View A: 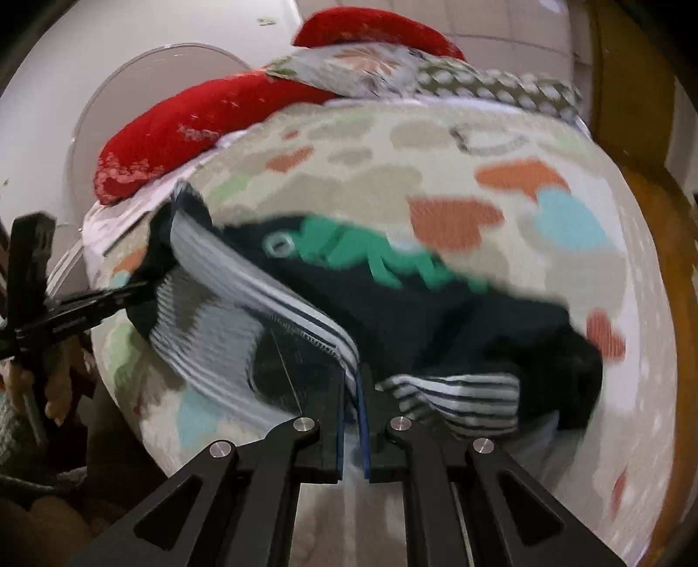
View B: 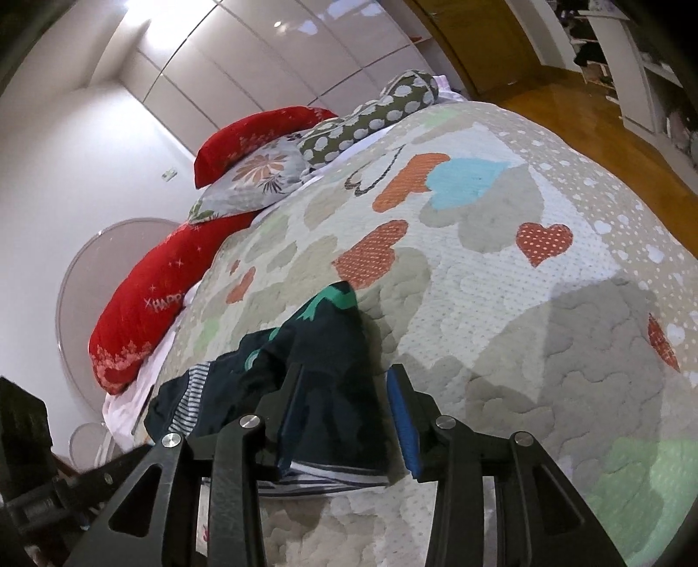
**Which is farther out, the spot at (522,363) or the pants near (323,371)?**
the pants near (323,371)

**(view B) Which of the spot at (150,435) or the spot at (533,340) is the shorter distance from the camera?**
the spot at (533,340)

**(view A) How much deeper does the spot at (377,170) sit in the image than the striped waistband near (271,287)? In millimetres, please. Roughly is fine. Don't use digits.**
one hundred fifty-five millimetres

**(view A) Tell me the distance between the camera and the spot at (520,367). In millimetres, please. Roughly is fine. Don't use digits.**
ninety-two millimetres

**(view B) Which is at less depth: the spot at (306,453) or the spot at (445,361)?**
the spot at (306,453)

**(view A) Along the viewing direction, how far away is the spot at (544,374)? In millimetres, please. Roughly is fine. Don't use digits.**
ninety millimetres

